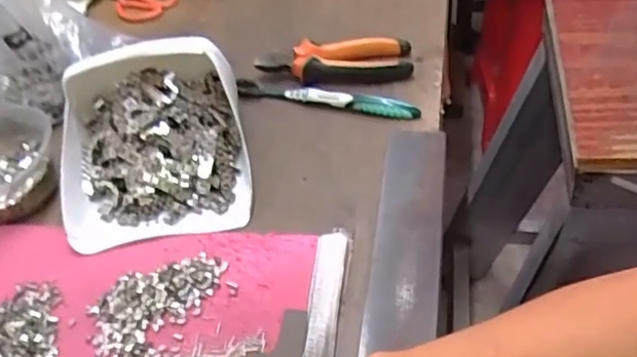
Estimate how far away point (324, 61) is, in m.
0.607
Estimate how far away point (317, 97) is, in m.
0.582
